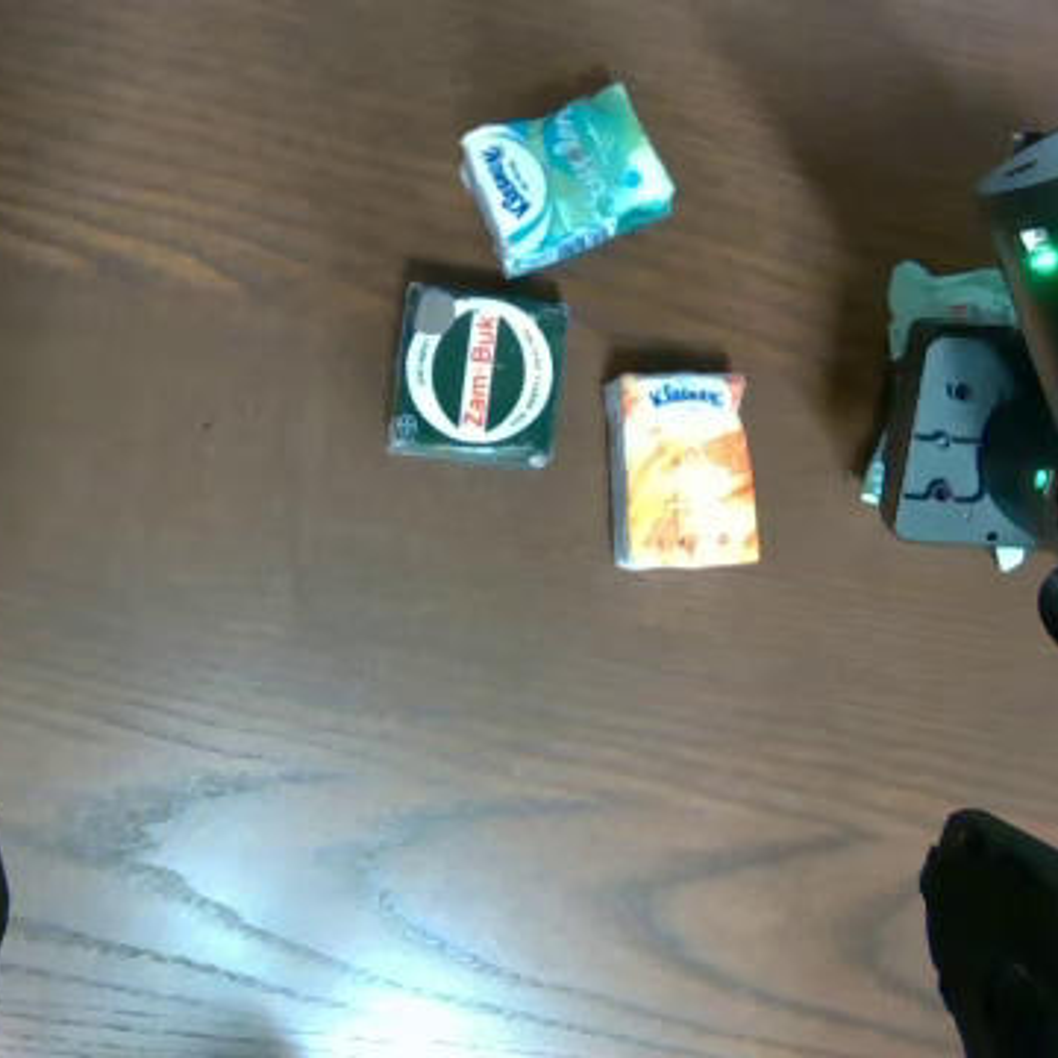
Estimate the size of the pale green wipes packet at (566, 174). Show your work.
Physical size ≈ 6.9 cm
Edges: (483, 210), (648, 140)
Apparent size = √((648 - 483)² + (210 - 140)²) = 179 px
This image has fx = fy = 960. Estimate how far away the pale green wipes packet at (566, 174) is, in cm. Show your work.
Distance = focal length · physical size / apparent size = 960 · 6.9 / 179 = 37.0 cm
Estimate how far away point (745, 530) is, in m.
0.362
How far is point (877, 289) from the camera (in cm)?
40.3
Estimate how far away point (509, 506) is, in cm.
38.3
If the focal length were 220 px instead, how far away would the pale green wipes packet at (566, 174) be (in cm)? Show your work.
Distance = focal length · physical size / apparent size = 220 · 6.9 / 179 = 8.5 cm
